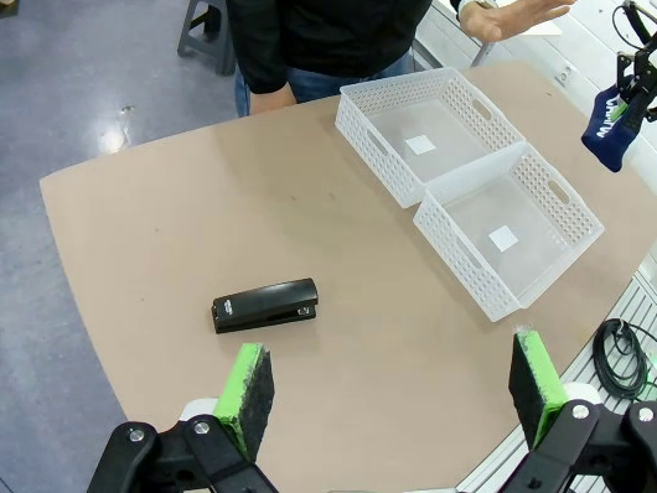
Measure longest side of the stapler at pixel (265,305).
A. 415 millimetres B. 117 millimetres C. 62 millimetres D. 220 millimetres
B.
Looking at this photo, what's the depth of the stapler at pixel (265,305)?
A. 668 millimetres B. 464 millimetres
B.
